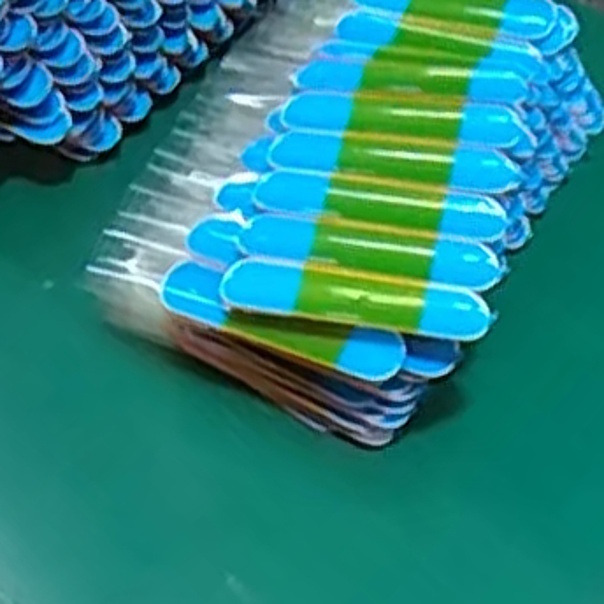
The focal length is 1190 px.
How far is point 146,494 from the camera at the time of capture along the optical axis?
29.0 cm

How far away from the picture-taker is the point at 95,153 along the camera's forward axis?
1.195ft

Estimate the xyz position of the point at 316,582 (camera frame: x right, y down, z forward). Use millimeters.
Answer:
(3, 64, 275)

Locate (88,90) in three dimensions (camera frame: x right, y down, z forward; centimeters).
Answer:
(-6.4, -6.4, 35.3)

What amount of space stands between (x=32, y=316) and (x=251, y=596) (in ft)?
0.34

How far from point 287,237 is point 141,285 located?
4.2 cm

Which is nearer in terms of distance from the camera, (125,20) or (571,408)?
(571,408)

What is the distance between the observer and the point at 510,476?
0.941 feet

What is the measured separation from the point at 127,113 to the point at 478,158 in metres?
0.12

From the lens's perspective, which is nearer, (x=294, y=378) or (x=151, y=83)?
(x=294, y=378)

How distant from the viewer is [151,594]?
0.27 m

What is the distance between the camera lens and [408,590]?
0.27 metres

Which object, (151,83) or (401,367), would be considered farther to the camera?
(151,83)

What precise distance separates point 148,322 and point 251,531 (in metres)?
0.06

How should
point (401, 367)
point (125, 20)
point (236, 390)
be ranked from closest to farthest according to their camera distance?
point (401, 367), point (236, 390), point (125, 20)

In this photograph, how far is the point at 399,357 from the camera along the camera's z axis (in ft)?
0.92

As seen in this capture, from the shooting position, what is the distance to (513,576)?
268 millimetres

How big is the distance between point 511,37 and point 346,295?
122 millimetres

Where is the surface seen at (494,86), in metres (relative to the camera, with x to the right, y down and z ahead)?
(0.052, -0.058, 0.325)

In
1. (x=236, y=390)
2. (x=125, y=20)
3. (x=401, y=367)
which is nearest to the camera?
(x=401, y=367)

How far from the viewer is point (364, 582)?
273 mm

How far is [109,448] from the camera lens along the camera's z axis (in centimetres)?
29.9

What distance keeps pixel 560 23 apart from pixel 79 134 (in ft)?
0.49
